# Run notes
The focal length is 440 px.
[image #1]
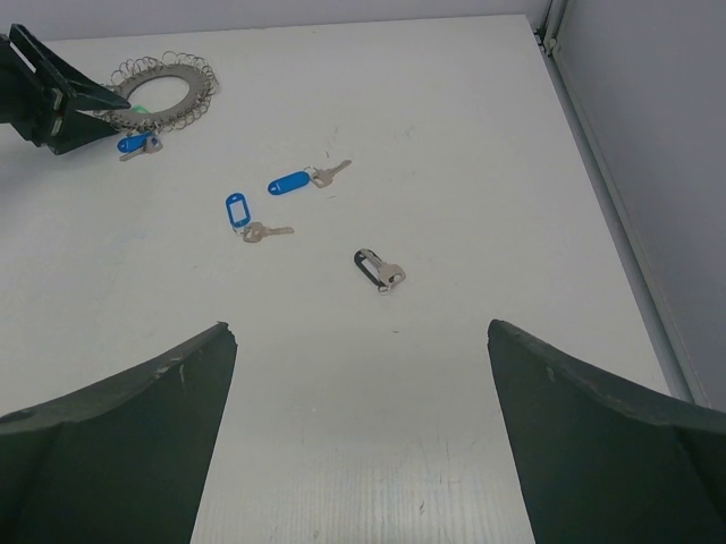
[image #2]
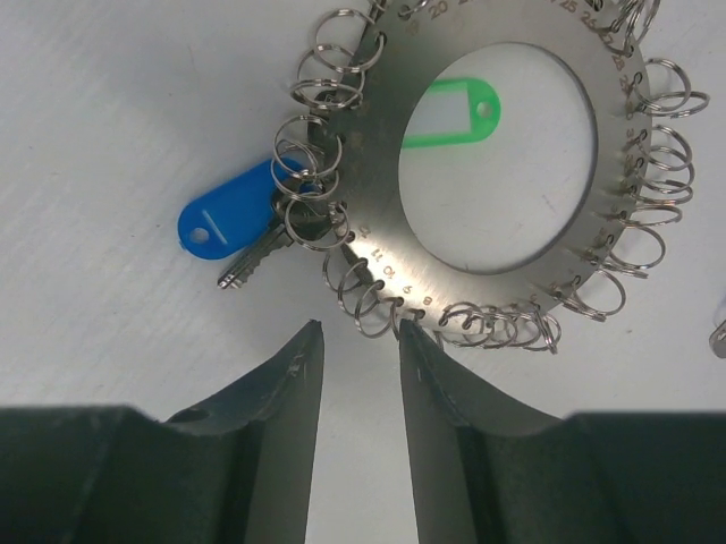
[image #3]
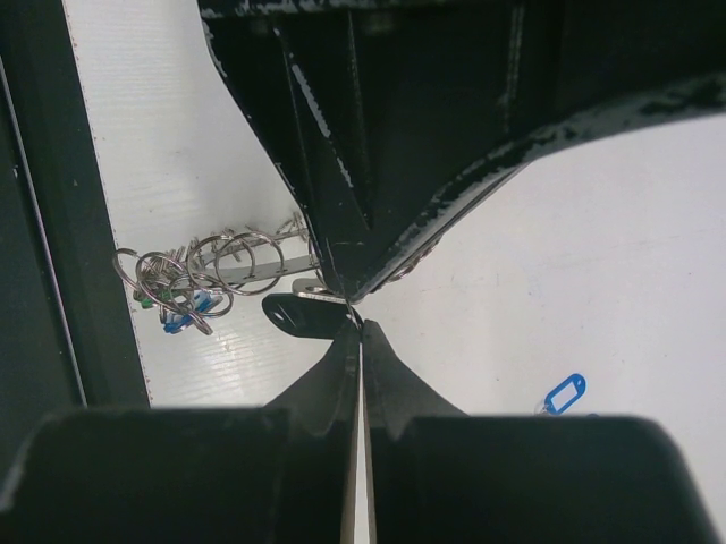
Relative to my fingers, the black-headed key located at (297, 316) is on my left.
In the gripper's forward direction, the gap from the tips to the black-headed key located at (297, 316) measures 0.014m.
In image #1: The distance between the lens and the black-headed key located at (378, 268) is 0.431m.
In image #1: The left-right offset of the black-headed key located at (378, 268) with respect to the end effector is 0.015m right.
